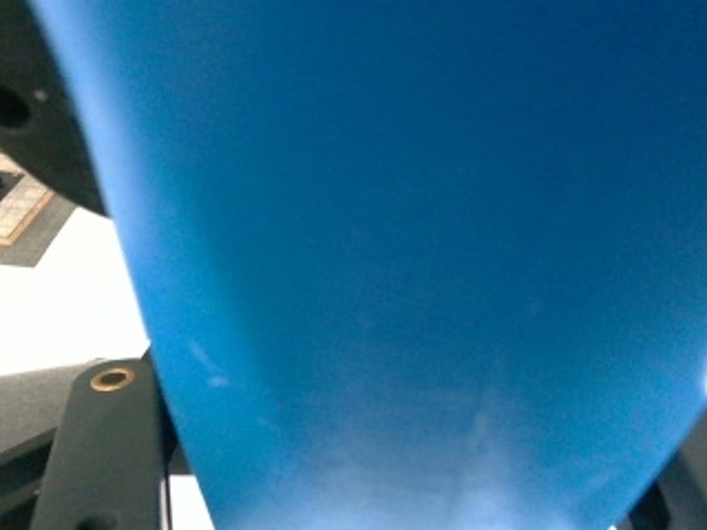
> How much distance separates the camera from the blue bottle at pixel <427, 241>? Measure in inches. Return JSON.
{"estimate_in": 1.7}
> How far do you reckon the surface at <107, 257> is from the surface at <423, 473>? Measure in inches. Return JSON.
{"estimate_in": 56.4}
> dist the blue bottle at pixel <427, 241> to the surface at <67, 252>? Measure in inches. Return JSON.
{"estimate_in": 59.3}
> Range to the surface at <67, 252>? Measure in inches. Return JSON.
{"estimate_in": 51.4}
